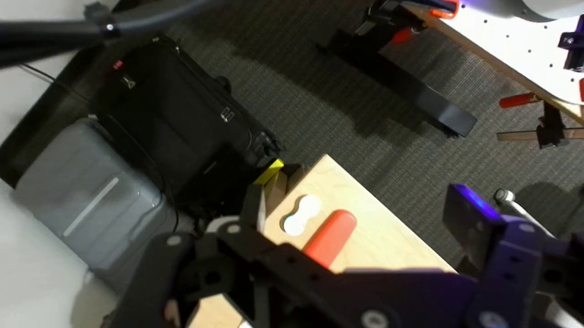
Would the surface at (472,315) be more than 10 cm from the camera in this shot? no
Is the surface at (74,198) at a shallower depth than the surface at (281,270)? no
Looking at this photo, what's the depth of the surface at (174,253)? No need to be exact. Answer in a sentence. The estimated depth of the surface at (174,253) from the camera is 10 cm.
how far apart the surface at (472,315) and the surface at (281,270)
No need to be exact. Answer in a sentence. Measured point to point, the surface at (472,315) and the surface at (281,270) are 4 cm apart.
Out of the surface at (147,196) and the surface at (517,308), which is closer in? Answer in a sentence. Between the surface at (147,196) and the surface at (517,308), the one closer to the camera is the surface at (517,308).
